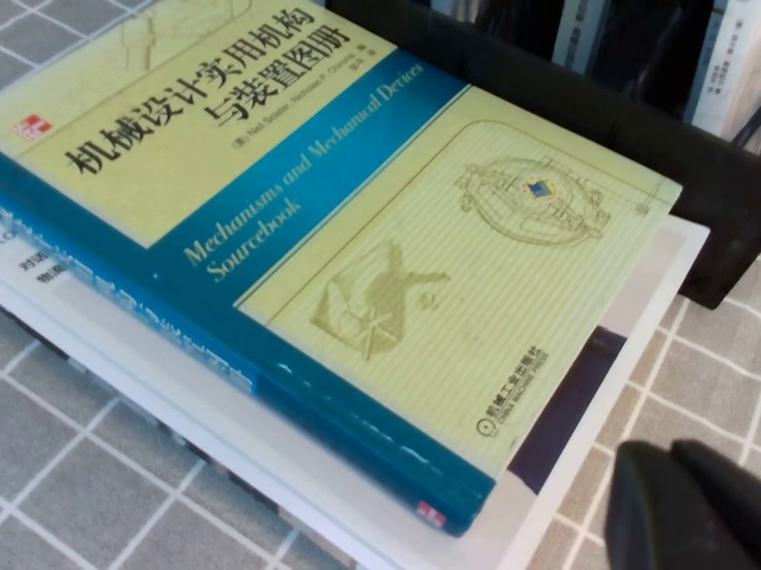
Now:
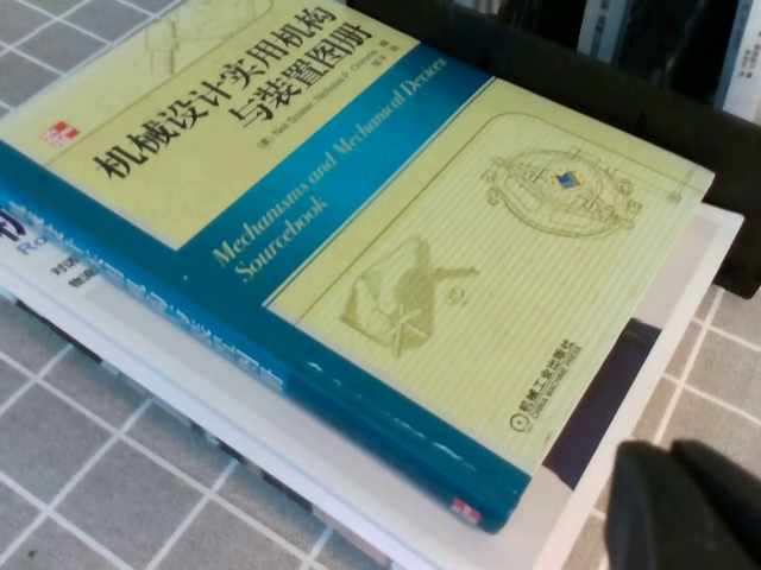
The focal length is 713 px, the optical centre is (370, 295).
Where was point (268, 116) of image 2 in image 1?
[243, 116]
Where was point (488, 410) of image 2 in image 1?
[455, 414]
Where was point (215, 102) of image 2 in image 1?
[191, 100]
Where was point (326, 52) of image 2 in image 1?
[303, 54]
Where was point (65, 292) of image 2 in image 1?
[34, 288]
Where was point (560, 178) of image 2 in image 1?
[532, 187]
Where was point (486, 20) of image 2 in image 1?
[463, 28]
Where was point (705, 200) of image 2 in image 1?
[672, 212]
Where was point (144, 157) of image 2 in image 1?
[117, 153]
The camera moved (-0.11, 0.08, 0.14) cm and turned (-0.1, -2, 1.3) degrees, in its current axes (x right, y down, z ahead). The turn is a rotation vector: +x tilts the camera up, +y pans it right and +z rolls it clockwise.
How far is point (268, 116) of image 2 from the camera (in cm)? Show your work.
Match in image 1: (243, 116)
Lens distortion: small
With the camera's turn undone = (243, 116) rotated by (0.1, 2, -1.3) degrees = (264, 118)
Parallax in x = 264 − 268 = -4 px, too small to triangulate
Estimated depth ≈ 32.0 cm
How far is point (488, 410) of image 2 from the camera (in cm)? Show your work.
Match in image 1: (455, 414)
Lens distortion: small
With the camera's turn undone = (455, 414) rotated by (0.1, 2, -1.3) degrees = (483, 411)
Parallax in x = 483 − 488 = -5 px, too small to triangulate
Estimated depth ≈ 24.3 cm
